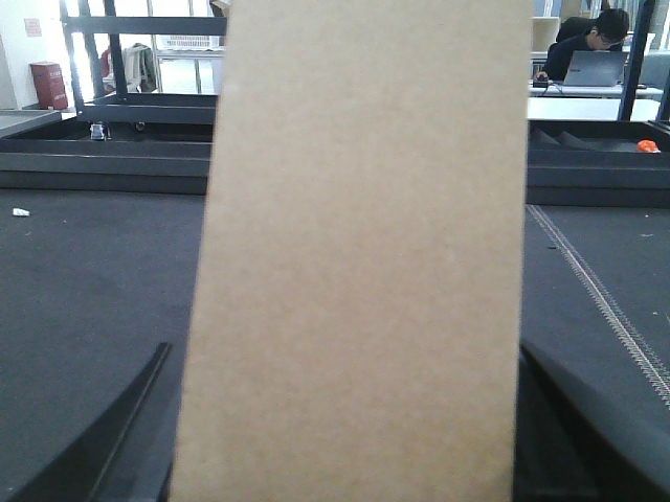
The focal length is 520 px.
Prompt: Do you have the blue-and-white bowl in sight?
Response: No

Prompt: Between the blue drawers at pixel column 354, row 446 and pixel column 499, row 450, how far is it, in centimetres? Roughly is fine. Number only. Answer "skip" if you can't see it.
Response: skip

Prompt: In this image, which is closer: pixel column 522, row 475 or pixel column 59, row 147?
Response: pixel column 522, row 475

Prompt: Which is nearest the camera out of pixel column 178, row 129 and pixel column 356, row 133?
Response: pixel column 356, row 133

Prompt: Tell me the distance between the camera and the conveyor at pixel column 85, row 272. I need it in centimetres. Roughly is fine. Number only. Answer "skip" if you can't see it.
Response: 80

